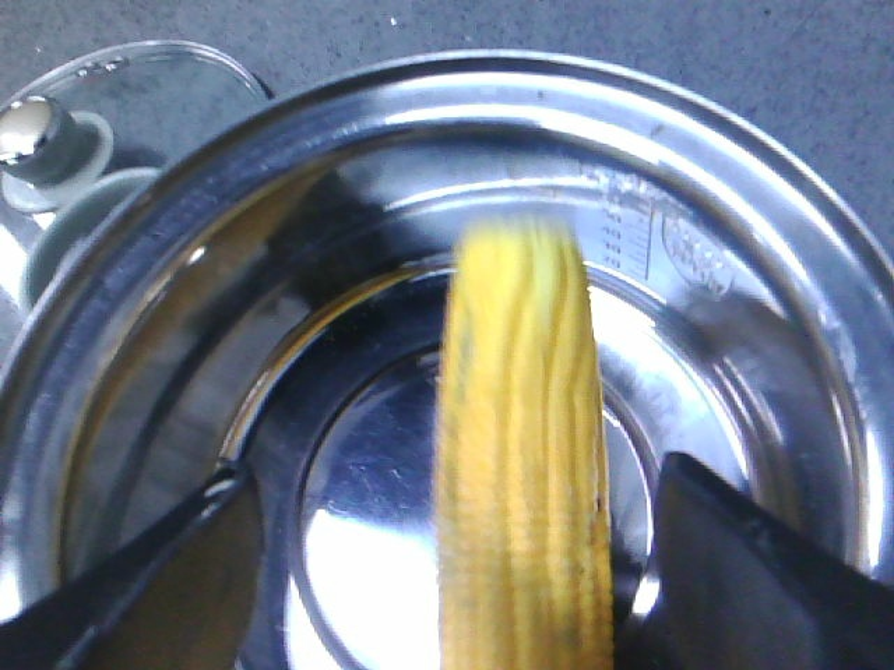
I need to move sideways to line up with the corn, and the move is 15mm right.
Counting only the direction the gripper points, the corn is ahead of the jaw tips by 31mm.
